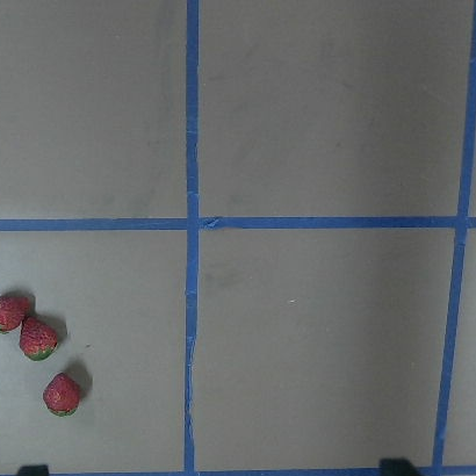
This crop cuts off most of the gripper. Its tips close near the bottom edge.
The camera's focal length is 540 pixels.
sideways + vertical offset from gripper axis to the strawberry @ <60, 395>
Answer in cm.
left: 10.8 / down: 7.1
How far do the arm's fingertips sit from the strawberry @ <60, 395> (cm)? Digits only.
32.0
